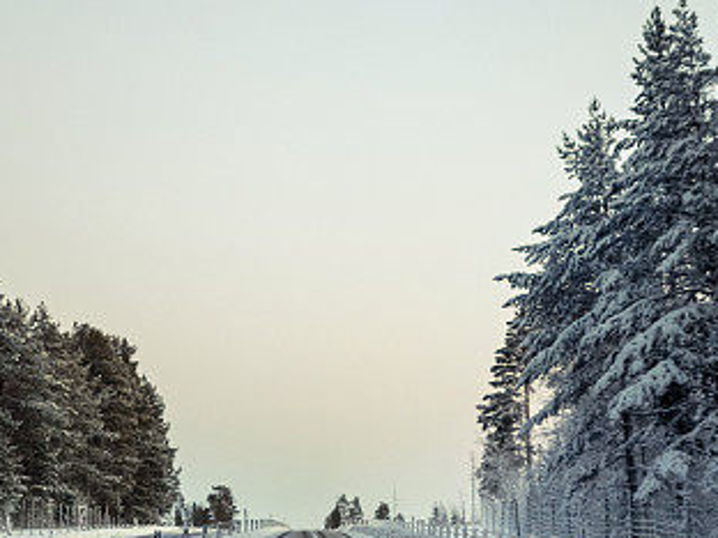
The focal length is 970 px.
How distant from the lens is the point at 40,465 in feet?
222

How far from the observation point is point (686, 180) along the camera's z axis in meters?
26.4

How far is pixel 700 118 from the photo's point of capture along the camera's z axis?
26.5 m

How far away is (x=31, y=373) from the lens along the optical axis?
58.4 metres

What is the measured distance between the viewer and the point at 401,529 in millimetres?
72069

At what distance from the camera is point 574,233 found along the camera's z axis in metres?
32.0

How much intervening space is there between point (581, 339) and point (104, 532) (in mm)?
57662

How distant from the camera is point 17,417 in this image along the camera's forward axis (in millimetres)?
61878

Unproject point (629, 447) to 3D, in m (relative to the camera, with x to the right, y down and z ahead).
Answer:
(7.64, 4.98, 27.74)

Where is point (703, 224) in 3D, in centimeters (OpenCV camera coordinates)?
(904, -122, 2538)

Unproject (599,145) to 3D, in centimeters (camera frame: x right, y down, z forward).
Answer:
(835, -432, 3340)

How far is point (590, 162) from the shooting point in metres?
33.5

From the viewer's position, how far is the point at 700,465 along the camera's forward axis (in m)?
24.8
